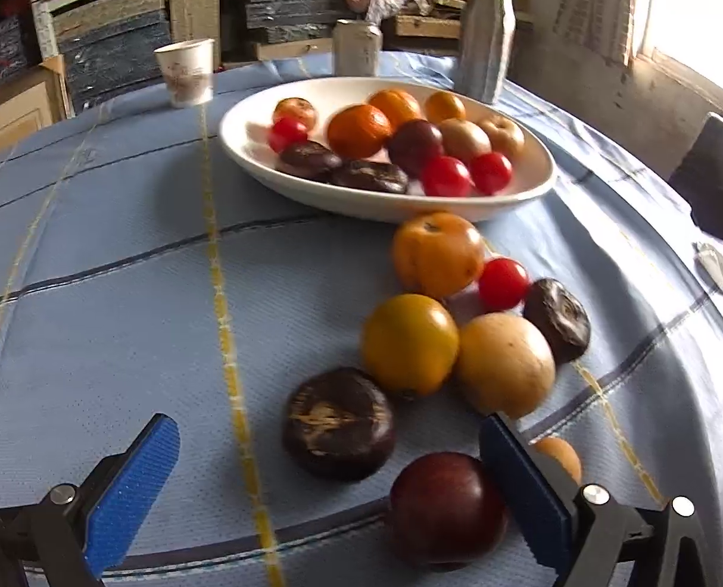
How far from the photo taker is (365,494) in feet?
0.38

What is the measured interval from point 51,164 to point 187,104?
18.5cm

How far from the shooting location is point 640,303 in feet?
0.58

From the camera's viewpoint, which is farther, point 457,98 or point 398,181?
point 457,98

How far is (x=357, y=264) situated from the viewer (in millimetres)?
192

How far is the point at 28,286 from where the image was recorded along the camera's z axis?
0.541 feet

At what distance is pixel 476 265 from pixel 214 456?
5.37 inches

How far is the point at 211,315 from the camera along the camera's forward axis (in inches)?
6.41

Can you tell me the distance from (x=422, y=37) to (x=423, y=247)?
140.5cm

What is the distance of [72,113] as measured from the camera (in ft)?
2.75

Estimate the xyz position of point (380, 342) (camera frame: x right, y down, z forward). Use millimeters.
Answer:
(7, 17, 129)

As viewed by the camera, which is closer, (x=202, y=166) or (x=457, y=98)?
(x=202, y=166)

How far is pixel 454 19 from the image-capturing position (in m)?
1.11

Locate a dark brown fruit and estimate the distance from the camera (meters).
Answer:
(340, 424), 0.113 meters

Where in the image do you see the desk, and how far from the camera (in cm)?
[64,311], 15.5 cm

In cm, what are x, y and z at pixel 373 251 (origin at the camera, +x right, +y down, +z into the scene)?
(0.6, -2.3, 20.1)

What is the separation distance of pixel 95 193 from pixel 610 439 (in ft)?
1.25

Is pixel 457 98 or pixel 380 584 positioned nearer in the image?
pixel 380 584

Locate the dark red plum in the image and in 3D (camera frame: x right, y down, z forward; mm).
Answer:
(445, 509), at (24, 57, 84)

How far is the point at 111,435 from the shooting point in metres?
0.12
